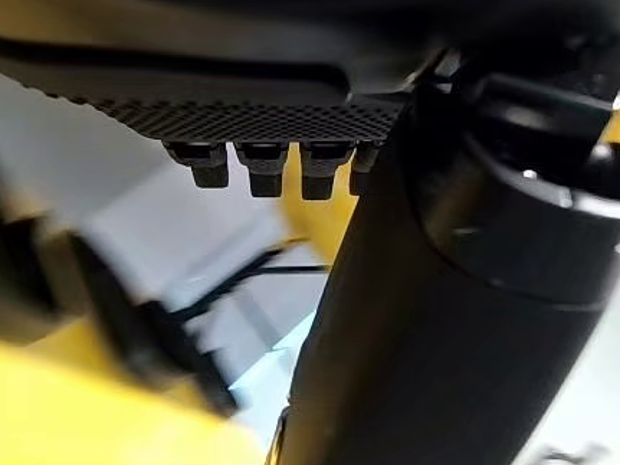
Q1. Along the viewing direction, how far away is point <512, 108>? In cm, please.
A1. It's 5.2 centimetres away.

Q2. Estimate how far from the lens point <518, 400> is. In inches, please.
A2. Depth: 2.6 inches.

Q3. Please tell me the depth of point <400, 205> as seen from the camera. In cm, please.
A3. That's 6.1 centimetres.

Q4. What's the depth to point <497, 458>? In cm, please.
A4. I'd say 7.3 centimetres.

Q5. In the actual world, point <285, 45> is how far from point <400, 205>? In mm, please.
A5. roughly 26 millimetres

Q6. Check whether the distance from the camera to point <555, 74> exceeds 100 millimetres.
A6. No.

